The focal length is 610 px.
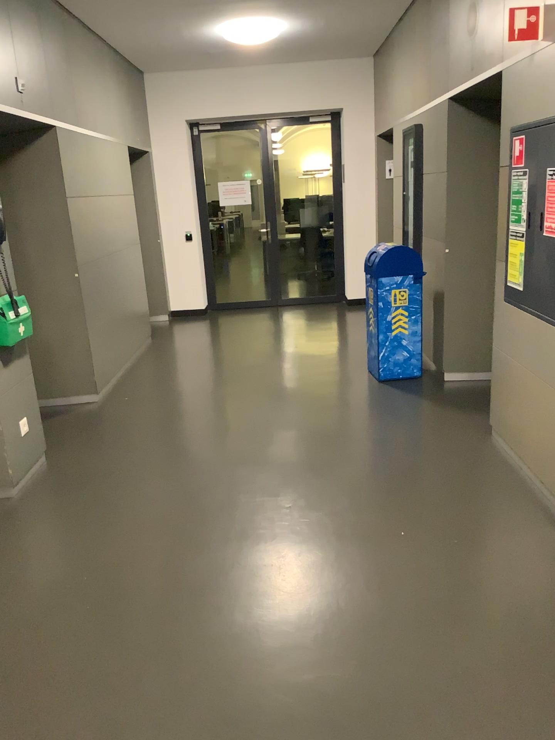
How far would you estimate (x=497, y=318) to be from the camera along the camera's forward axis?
3658 mm

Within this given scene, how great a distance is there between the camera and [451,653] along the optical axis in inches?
81.5

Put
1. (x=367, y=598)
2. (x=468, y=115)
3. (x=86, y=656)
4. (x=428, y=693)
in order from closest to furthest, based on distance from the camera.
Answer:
(x=428, y=693) → (x=86, y=656) → (x=367, y=598) → (x=468, y=115)

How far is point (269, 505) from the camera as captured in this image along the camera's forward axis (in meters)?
3.12

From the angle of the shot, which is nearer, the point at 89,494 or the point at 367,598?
the point at 367,598

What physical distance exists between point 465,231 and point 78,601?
3.56m

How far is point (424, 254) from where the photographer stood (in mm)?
4793

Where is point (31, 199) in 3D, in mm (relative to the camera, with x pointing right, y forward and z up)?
(-1776, 4461, 1180)

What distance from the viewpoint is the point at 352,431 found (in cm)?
400

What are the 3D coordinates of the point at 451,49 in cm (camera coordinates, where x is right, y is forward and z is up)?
(116, 407, 207)

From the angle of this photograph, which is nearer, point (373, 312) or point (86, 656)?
point (86, 656)

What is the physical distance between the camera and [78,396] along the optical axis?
194 inches

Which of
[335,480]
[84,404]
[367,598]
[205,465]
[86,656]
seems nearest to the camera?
[86,656]

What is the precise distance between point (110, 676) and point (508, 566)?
1.58m

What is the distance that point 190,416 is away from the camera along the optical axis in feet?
14.5

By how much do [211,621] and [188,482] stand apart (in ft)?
3.89

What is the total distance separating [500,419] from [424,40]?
303 centimetres

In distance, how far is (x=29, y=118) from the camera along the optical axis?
381 cm

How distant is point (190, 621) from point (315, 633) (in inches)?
18.6

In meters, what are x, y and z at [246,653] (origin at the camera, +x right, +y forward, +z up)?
(-0.11, 2.13, -1.01)

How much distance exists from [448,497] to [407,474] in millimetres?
318

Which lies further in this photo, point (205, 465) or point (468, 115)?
point (468, 115)

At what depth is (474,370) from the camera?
15.7 ft
